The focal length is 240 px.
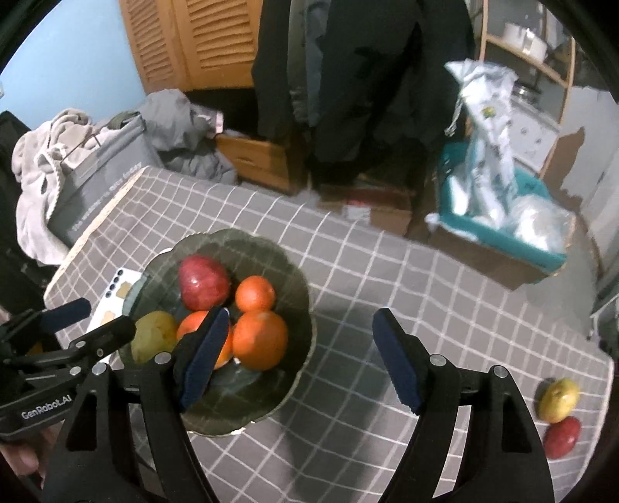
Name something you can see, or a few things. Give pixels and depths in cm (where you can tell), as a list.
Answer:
- checked tablecloth [347,263]: 28.9 cm
- red apple [562,437]
- yellow-green apple [558,399]

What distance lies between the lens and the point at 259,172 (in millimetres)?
848

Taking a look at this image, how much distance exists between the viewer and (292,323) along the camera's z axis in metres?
0.239

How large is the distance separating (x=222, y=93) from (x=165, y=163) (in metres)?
0.376

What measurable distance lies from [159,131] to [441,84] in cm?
76.5

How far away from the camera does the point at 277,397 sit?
7.16 inches

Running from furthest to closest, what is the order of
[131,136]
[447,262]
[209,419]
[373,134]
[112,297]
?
[373,134]
[131,136]
[112,297]
[447,262]
[209,419]

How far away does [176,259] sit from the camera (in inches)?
12.01

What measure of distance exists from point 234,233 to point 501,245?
47.7 centimetres

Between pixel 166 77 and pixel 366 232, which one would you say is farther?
pixel 166 77

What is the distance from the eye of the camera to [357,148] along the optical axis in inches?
19.05

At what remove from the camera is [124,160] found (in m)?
0.412

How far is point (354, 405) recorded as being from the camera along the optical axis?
18.8cm

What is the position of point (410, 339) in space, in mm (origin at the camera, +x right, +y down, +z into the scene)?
(44, 36, 83)

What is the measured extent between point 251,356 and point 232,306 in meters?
0.090

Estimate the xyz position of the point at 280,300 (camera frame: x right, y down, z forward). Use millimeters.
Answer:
(-22, 58, 272)

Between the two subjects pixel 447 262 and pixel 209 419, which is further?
pixel 447 262

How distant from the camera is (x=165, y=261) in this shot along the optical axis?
29.6cm
